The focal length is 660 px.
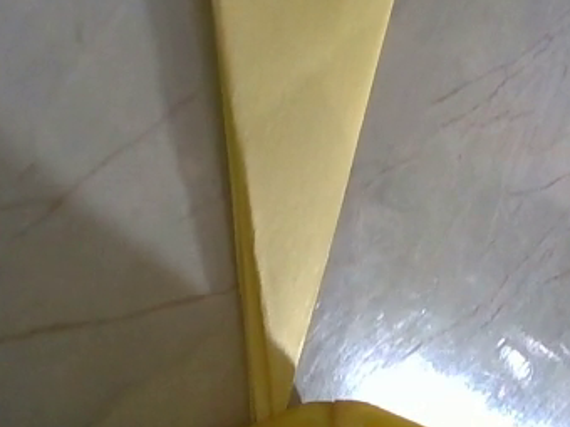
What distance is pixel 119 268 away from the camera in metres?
0.07

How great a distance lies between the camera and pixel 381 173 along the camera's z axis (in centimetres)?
8.7

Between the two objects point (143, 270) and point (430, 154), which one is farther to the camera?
point (430, 154)

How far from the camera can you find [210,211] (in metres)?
0.07

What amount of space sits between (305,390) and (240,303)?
0.02 m

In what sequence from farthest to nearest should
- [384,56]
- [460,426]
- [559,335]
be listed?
[559,335] > [460,426] > [384,56]

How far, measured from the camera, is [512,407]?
0.15 m

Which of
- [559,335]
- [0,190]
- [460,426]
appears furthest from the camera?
[559,335]

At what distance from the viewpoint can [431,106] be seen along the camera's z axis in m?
0.09

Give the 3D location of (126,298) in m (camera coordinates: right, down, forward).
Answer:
(-0.015, 0.008, 0.066)

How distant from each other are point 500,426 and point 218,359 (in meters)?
0.09

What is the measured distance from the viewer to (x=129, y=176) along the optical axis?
2.43 inches

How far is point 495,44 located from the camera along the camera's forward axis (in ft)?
0.31

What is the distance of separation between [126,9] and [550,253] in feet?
0.35

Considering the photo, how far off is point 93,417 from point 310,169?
1.38 inches

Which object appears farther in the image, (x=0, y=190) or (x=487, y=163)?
(x=487, y=163)

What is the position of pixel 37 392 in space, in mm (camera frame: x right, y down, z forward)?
(-23, 17, 63)

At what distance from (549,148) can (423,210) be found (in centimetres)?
3.7

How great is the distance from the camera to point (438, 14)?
0.08 meters

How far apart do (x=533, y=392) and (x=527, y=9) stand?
0.10m

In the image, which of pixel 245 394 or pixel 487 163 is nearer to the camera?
pixel 245 394

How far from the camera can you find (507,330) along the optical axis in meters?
0.13

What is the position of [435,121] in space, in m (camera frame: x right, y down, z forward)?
(0.021, -0.013, 0.091)
